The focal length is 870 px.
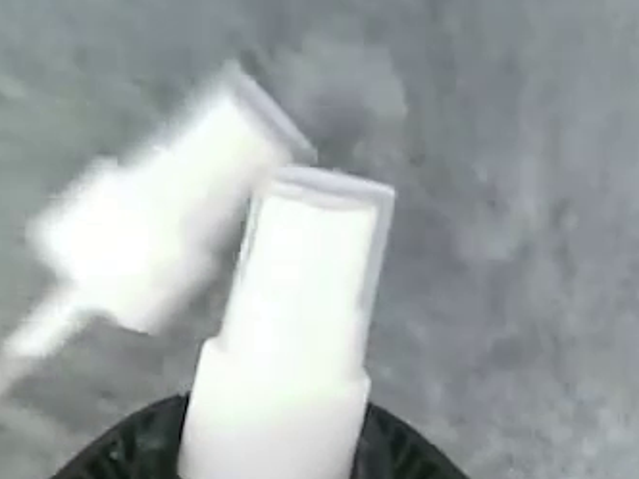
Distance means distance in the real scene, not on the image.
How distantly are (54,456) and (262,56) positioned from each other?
0.078m

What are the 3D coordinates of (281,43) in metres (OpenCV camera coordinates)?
(-0.006, -0.031, 0.139)

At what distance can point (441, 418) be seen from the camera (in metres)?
0.148

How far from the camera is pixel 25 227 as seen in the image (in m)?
0.146

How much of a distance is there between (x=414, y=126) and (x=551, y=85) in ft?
0.073

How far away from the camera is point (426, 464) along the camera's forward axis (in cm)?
11.5

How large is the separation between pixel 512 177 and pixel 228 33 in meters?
0.051

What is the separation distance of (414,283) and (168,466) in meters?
0.052

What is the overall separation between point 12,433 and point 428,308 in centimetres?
7.6

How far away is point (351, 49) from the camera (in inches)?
5.47

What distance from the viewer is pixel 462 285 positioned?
0.145 meters

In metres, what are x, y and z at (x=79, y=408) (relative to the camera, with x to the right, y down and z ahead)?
(-0.042, 0.030, 0.151)

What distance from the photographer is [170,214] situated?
13.3 cm

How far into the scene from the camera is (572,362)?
0.146 metres

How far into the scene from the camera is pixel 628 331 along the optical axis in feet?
0.476

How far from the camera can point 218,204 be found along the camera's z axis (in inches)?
5.31

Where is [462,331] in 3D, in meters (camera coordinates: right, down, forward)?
(0.024, 0.016, 0.146)
